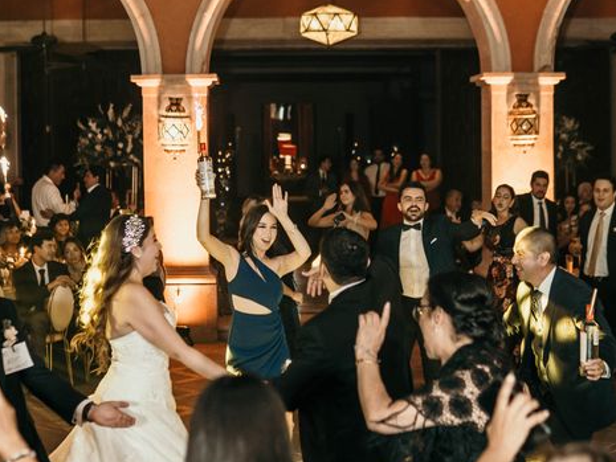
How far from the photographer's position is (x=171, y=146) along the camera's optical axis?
11545 mm

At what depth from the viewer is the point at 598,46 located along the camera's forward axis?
1621cm

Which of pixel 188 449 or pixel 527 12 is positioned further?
pixel 527 12

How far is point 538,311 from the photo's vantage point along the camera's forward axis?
4.98 metres

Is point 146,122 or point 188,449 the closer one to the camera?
point 188,449

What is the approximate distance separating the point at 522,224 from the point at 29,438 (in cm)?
549

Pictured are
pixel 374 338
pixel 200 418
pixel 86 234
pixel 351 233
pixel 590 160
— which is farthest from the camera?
pixel 590 160

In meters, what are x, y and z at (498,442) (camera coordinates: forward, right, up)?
(2.58, 0.40, -0.45)

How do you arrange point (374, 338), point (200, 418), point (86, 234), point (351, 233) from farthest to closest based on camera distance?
1. point (86, 234)
2. point (351, 233)
3. point (374, 338)
4. point (200, 418)

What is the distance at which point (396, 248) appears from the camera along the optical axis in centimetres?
810

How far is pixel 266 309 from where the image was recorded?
6.12 meters

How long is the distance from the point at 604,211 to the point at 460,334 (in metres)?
5.61

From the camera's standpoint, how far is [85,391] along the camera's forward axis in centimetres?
903

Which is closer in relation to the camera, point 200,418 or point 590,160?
point 200,418

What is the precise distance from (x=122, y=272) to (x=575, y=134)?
11234mm

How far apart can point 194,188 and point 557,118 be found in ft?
19.6

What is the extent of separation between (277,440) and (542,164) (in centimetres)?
1023

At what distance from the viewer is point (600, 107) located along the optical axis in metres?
16.5

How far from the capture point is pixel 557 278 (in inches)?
198

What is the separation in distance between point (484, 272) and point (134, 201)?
412cm

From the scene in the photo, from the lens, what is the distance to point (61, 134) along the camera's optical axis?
16.8 metres

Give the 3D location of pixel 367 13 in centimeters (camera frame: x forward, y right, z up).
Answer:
(1611, 79, 288)

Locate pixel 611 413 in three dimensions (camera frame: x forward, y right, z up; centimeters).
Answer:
(482, 120, -72)
